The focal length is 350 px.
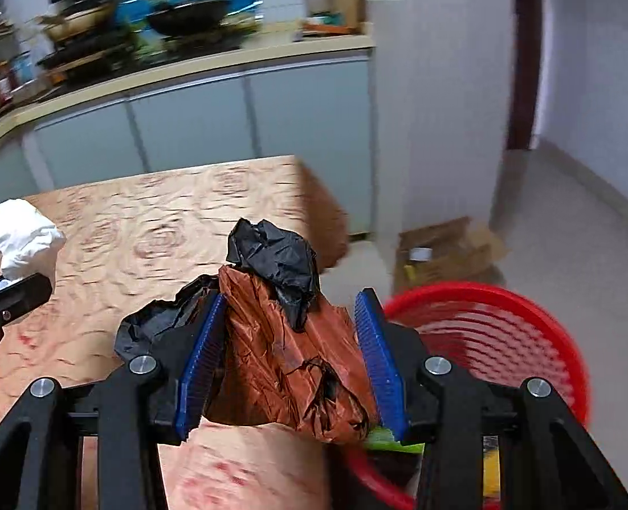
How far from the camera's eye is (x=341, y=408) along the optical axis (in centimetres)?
10.1

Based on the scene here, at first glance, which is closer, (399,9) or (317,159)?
(399,9)

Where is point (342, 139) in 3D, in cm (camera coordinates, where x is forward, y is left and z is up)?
(107.9, -9.5, 36.6)

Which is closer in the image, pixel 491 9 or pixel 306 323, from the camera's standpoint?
pixel 306 323

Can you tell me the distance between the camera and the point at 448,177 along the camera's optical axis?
0.927 metres

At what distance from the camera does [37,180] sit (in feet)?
3.052

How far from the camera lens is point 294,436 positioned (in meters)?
0.207

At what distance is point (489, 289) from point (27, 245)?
1.147 ft

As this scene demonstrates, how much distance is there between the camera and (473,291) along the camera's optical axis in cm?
29.5

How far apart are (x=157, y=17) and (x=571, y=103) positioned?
214.5 centimetres

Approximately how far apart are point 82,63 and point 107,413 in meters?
1.198

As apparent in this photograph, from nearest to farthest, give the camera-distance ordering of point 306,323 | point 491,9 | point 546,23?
point 306,323 → point 491,9 → point 546,23

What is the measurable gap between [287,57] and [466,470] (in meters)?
1.031

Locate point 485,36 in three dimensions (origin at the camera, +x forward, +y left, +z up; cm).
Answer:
(67.0, -44.0, 52.2)

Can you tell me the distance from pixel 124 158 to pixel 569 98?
2.271 metres

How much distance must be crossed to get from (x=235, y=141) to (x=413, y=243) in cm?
62.7

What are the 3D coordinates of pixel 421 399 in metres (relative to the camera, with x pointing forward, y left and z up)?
(0.072, -0.024, -0.033)

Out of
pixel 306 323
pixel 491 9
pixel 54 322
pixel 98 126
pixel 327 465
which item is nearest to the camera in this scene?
pixel 306 323

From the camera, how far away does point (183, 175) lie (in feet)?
1.619

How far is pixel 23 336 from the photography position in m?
0.264

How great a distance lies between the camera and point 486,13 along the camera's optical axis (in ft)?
2.068

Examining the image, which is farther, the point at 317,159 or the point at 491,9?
the point at 317,159

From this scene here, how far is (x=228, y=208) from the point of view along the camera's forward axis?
0.414 metres
